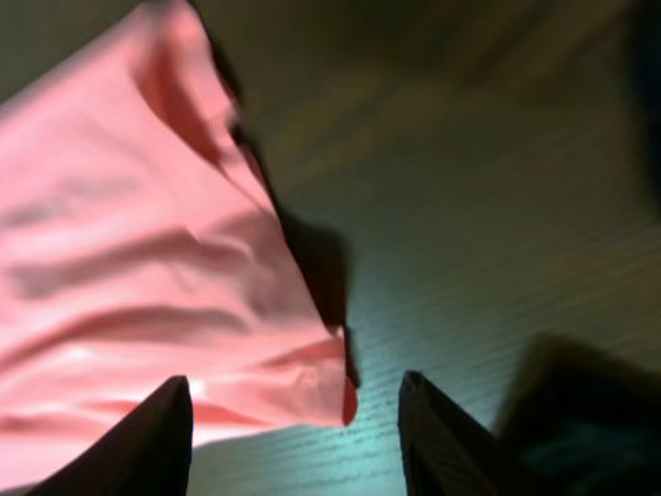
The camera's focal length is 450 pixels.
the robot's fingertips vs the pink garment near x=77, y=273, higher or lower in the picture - lower
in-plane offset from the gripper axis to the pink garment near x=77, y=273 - 12.2 cm left, 4.8 cm down
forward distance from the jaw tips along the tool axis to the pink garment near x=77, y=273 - 15.0 cm
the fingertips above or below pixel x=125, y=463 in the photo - above
